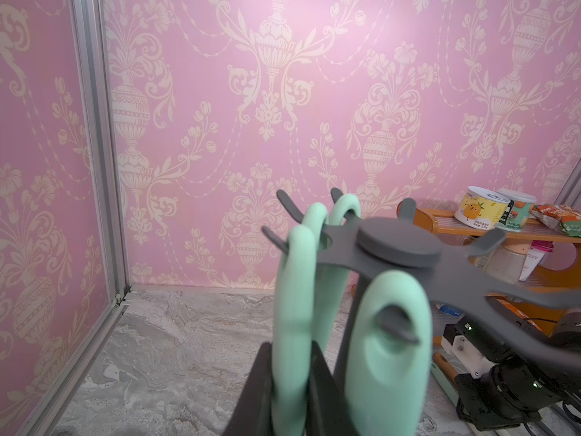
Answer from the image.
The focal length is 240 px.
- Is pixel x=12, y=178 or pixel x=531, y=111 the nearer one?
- Pixel x=12, y=178
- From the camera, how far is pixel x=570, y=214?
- ~22.1 inches
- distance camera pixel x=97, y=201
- ~20.2 inches
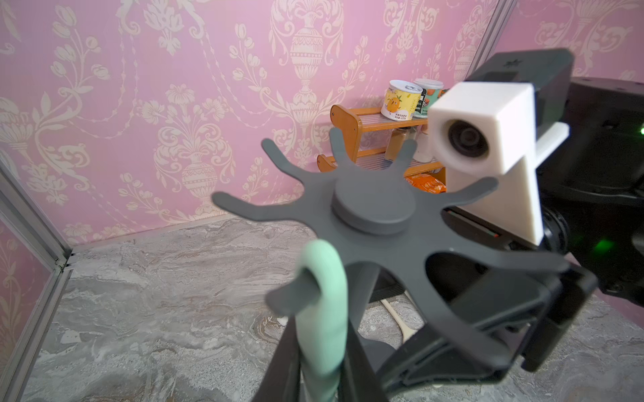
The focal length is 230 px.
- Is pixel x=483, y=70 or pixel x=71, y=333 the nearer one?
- Pixel x=483, y=70
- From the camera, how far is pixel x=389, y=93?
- ~19.7 inches
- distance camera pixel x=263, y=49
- ~19.1 inches
